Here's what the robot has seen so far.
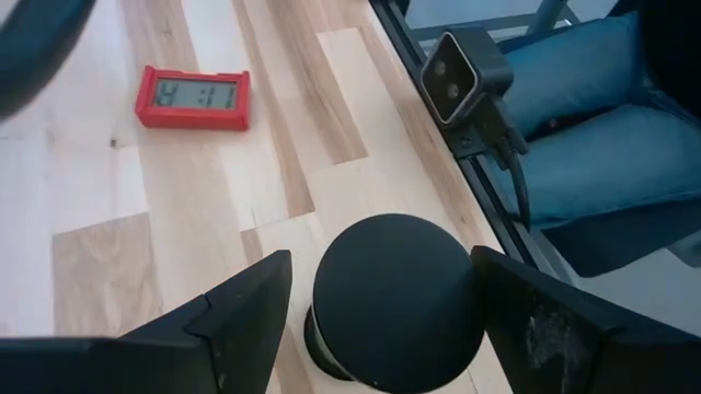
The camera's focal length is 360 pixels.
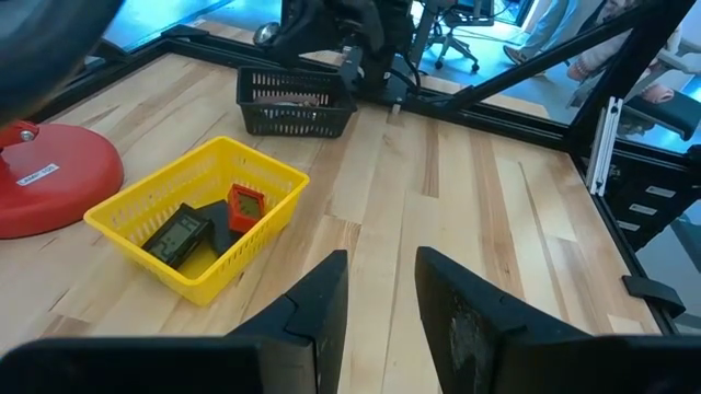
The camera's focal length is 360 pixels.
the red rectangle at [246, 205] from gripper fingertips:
267 mm.
